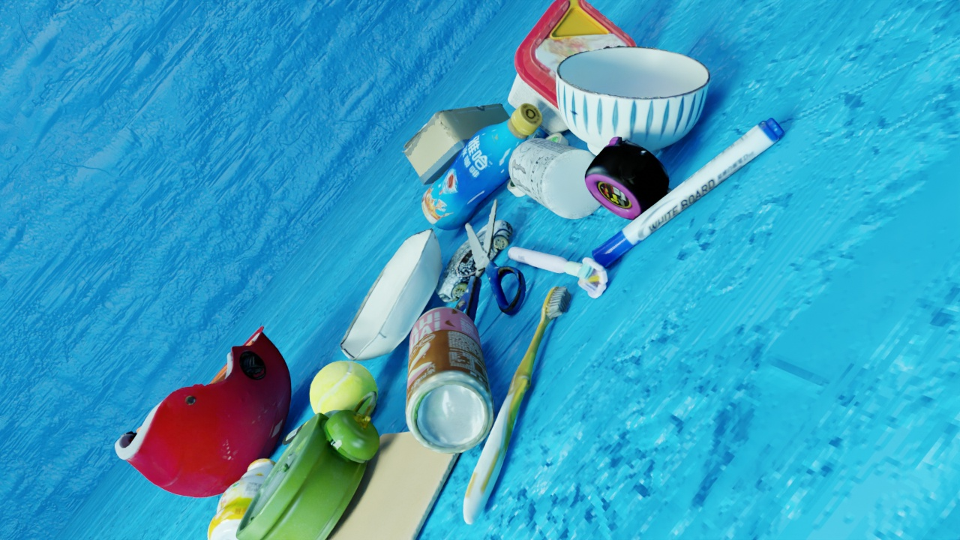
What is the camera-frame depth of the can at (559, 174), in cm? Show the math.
Edge pixels: (509, 160), (593, 160)
Physical span across the line of sight ≈ 7.7 cm
Span in pixels = 593 − 509 = 84 px
Focal length ≈ 690 px
Distance from the camera = focal length × physical span / span in pixels = 690 × 7.7 / 84 = 63.2 cm
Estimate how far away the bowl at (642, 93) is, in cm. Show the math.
Edge pixels: (556, 100), (706, 100)
Physical span across the line of sight ≈ 11.9 cm
Span in pixels = 706 − 556 = 150 px
Distance from the camera = focal length × physical span / span in pixels = 690 × 11.9 / 150 = 54.7 cm
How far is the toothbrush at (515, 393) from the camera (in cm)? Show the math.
Edge pixels: (564, 287), (465, 523)
Physical span across the line of sight ≈ 16.9 cm
Span in pixels = √((564 − 465)² + (523 − 287)²) = 256 px
Distance from the camera = focal length × physical span / span in pixels = 690 × 16.9 / 256 = 45.6 cm
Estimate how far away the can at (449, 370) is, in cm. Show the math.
Edge pixels: (450, 307), (449, 453)
Physical span across the line of sight ≈ 10.7 cm
Span in pixels = √((450 − 449)² + (453 − 307)²) = 146 px
Distance from the camera = focal length × physical span / span in pixels = 690 × 10.7 / 146 = 50.6 cm
